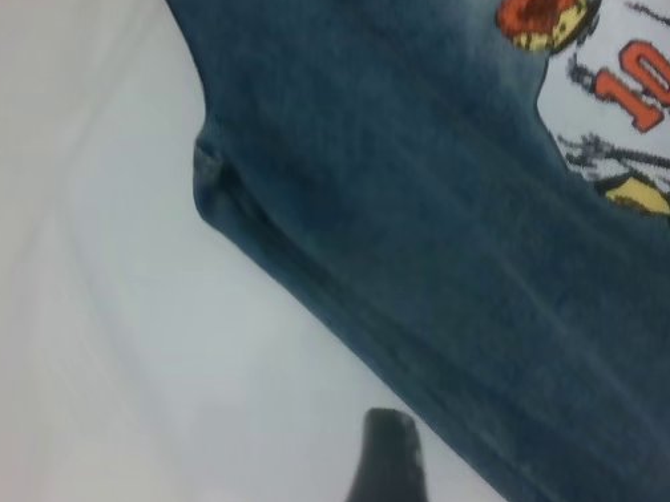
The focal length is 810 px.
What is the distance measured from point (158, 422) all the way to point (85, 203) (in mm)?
101

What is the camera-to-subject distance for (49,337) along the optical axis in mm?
318

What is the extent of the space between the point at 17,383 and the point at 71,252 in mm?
56

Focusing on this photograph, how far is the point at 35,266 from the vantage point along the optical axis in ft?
1.094

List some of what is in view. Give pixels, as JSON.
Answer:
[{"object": "leg", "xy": [444, 229]}]

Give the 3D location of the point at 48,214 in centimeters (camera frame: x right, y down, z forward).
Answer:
(-12.1, -1.5, 33.8)

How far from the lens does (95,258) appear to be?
0.321 meters

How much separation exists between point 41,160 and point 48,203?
0.021 m

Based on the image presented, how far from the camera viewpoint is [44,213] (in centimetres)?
34.0

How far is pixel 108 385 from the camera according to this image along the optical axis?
29.9cm

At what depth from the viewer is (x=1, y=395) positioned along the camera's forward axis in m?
0.321

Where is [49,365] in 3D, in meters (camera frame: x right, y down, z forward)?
(-0.112, 0.045, 0.314)

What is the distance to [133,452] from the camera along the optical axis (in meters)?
0.286

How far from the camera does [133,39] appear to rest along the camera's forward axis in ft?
1.109
